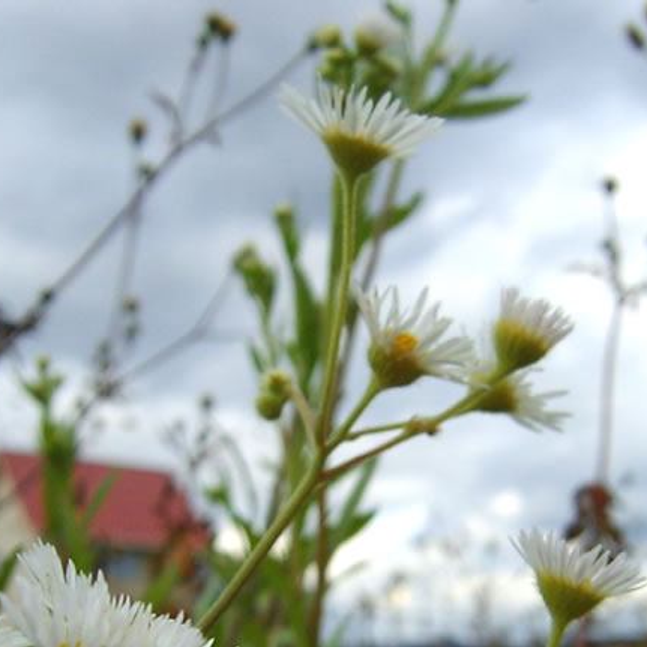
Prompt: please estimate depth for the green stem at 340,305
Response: The green stem at 340,305 sits about 228 millimeters away.

